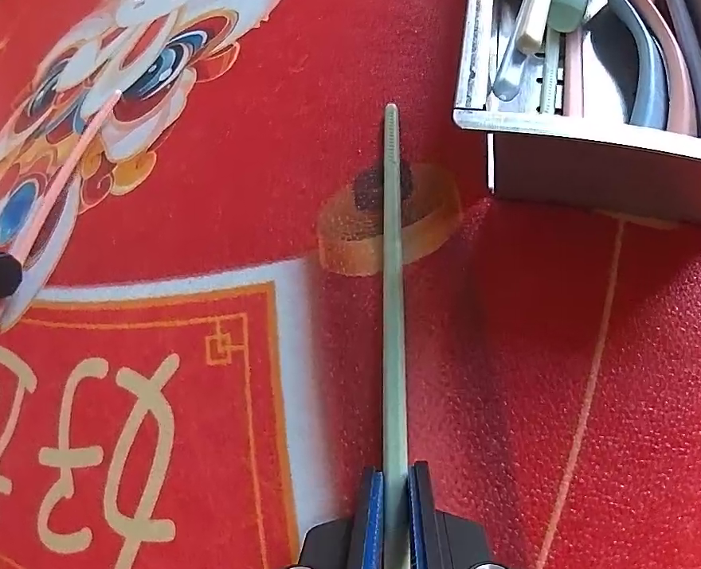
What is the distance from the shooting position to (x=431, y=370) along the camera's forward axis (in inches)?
5.20

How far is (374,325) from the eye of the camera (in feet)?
0.466

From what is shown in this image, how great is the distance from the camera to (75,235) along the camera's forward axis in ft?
0.652

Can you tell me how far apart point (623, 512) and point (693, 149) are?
0.095m

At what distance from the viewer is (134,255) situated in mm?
181

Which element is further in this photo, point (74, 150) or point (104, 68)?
point (104, 68)

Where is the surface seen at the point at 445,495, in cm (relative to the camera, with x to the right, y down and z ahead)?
(2.4, 5.4, 11.7)

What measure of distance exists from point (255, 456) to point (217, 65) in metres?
0.181

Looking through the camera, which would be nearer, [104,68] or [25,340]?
[25,340]

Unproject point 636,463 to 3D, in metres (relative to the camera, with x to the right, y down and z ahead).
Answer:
(0.075, 0.045, 0.107)

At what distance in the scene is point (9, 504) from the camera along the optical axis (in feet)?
0.512

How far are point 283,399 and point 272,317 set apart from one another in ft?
0.086

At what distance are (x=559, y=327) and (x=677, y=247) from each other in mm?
49

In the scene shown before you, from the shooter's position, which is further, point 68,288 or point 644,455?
point 68,288

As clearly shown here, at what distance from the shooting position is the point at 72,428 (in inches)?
6.26

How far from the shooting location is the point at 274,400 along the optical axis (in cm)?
14.1

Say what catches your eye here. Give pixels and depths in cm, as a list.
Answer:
- utensil tray (625, 174): 11.8 cm
- green chopstick (394, 286): 14.3 cm

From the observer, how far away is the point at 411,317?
14.0 centimetres
